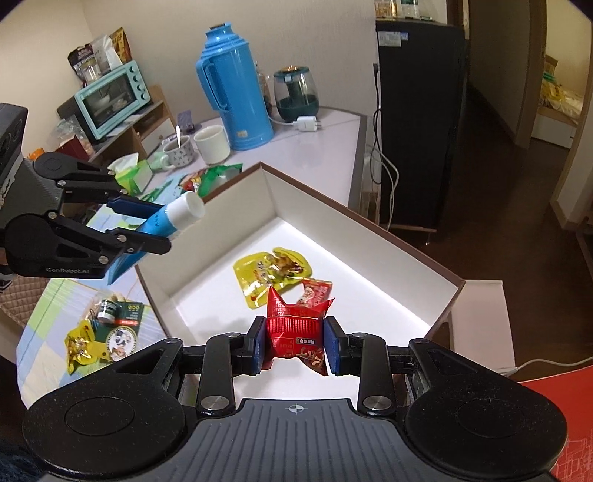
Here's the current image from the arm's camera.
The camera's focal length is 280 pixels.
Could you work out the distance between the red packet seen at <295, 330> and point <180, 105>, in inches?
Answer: 64.8 in
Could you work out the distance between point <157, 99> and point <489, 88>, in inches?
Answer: 125.9 in
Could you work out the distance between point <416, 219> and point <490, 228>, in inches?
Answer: 22.1 in
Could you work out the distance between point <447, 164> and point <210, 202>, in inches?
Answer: 36.7 in
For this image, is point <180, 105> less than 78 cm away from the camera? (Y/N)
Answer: N
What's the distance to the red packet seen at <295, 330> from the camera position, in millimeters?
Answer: 132 mm
